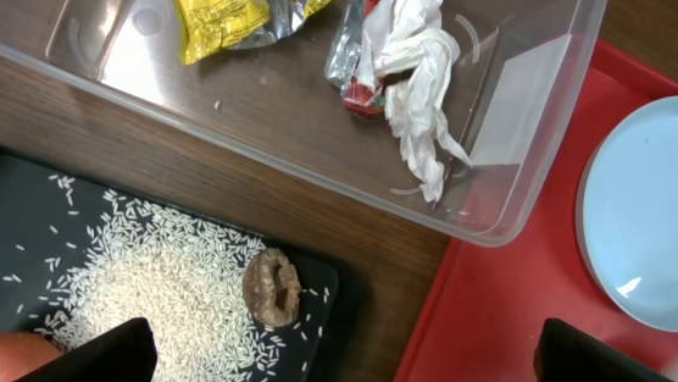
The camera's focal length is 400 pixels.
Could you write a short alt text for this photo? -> A clear plastic bin holding wrappers and a crumpled tissue sits near a black tray of rice and a red tray on a wooden table.
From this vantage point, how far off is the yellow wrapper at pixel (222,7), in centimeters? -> 25.5
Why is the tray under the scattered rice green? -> It's actually black.
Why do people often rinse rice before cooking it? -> Rinsing washes off loose starch, so the cooked grains stick together less.
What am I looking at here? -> It's a view down onto a wooden surface with a clear bin of litter, a dark tray scattered with white rice and a wrinkled brown object, and a pale blue round dish on a red tray.
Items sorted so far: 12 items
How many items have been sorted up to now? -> 12 items have been sorted so far.
